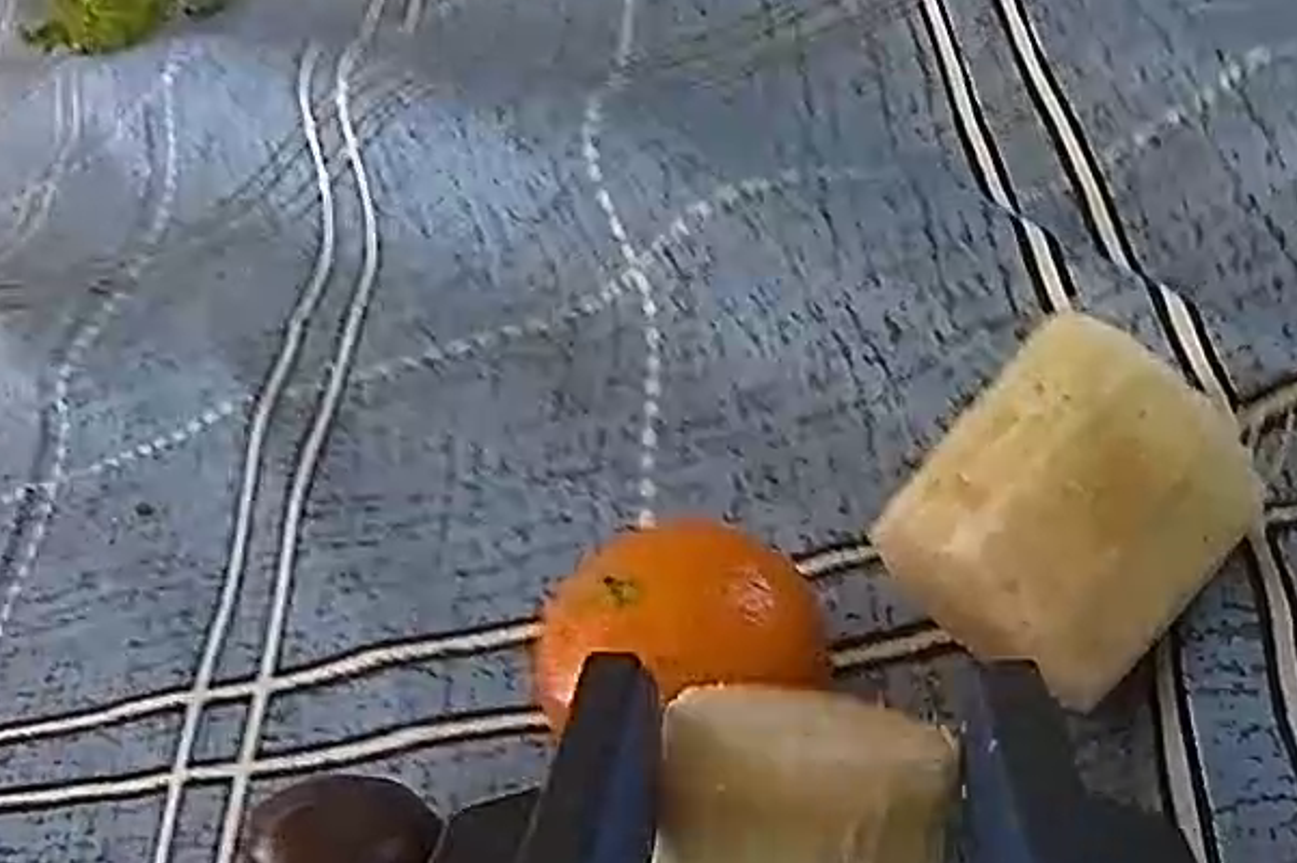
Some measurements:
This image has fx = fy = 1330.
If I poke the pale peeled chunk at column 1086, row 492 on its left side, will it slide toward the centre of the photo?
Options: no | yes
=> no
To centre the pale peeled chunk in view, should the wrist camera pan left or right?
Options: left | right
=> right
